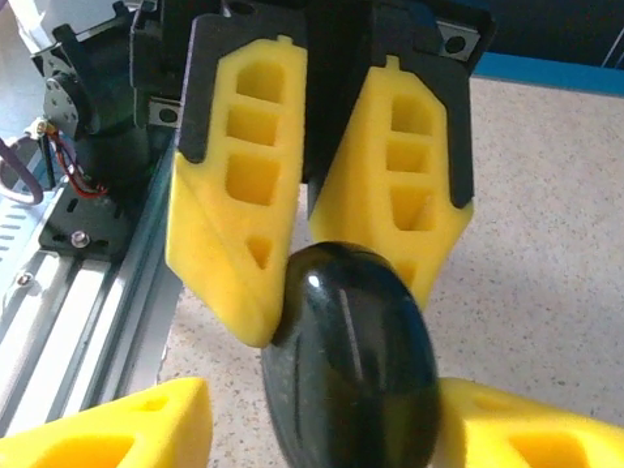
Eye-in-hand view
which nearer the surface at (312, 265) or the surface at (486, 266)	The surface at (312, 265)
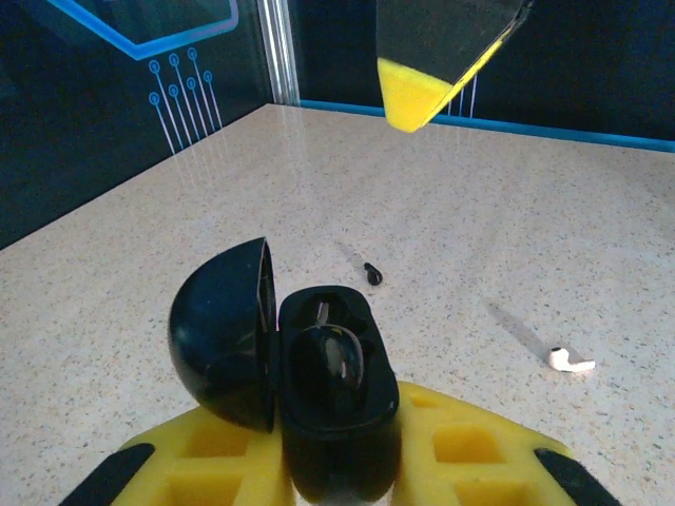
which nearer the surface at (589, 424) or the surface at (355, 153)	The surface at (589, 424)
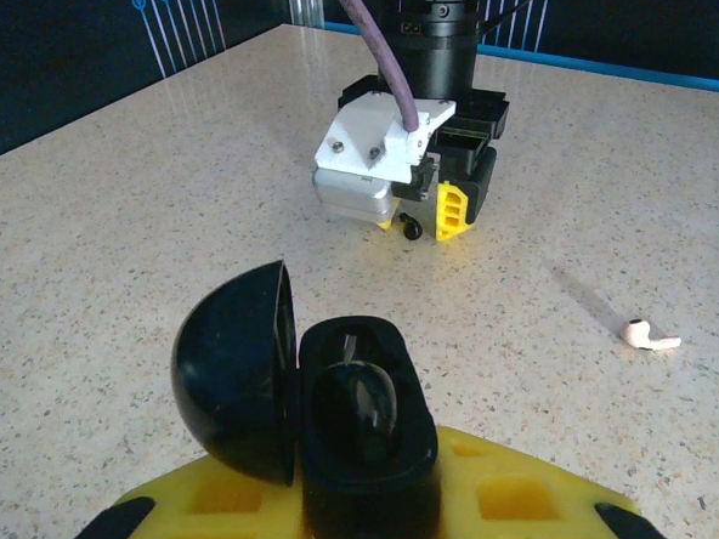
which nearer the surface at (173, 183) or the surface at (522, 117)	The surface at (173, 183)
